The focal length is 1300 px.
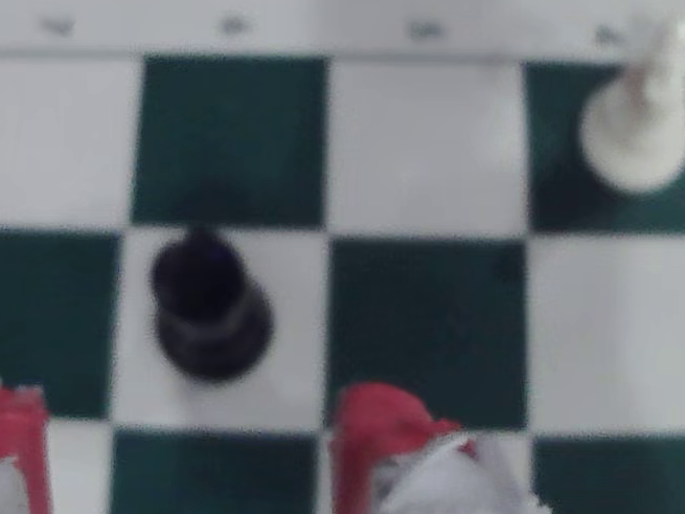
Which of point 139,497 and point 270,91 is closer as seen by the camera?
point 139,497

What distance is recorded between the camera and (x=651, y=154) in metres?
0.24

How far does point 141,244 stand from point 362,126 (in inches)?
1.88

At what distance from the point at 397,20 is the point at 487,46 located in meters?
0.02

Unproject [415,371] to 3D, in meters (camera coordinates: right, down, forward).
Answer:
(0.013, 0.021, 0.233)

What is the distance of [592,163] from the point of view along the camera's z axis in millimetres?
245

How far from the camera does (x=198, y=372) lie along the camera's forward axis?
22.6cm

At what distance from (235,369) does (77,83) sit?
0.07 meters

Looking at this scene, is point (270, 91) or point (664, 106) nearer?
point (664, 106)

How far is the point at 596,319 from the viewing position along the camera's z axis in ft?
0.77

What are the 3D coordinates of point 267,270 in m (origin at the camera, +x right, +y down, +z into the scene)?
(-0.014, 0.003, 0.239)

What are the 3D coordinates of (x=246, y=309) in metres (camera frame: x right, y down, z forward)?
(-0.015, 0.008, 0.209)

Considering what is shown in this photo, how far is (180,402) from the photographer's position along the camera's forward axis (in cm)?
23.0

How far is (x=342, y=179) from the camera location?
244 mm

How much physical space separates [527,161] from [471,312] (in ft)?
0.11

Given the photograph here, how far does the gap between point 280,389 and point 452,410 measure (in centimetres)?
3.1

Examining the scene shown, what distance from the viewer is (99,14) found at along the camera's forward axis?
25.7 cm

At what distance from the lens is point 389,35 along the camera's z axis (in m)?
0.26

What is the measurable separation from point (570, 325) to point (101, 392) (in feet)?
0.28

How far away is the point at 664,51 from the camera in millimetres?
215
